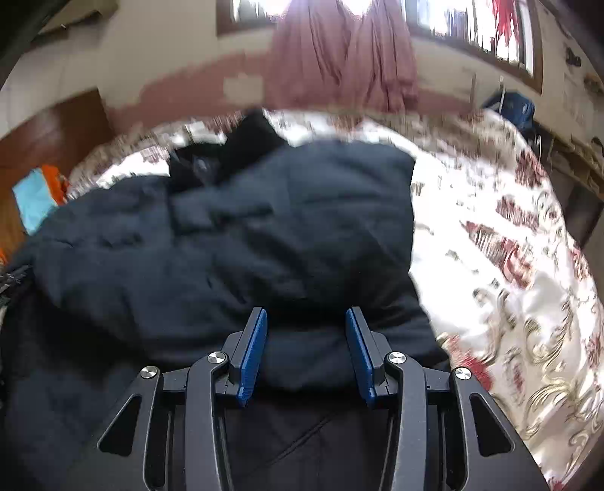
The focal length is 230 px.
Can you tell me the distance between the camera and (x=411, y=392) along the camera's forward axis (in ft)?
0.19

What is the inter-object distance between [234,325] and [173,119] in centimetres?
135.8

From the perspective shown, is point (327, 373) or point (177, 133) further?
point (177, 133)

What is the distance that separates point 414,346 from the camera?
11.4cm

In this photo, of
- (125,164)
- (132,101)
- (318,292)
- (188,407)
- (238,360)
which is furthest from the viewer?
(132,101)

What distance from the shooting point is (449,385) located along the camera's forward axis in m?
0.06

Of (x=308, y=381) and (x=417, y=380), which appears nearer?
(x=417, y=380)

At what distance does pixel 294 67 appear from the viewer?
755mm

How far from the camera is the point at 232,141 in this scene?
289mm

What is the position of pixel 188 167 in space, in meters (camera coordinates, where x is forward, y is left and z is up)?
(0.318, 0.183, 0.140)

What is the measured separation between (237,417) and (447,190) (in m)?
0.47

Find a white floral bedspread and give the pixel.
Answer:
[509, 264]

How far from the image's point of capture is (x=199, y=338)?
12.9cm

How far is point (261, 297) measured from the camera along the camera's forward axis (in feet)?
0.46

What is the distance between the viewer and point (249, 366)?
7.8cm

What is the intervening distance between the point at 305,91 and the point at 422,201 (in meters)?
0.87

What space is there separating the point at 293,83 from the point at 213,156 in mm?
757

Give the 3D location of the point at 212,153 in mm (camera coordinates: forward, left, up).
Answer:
(346, 155, 173)
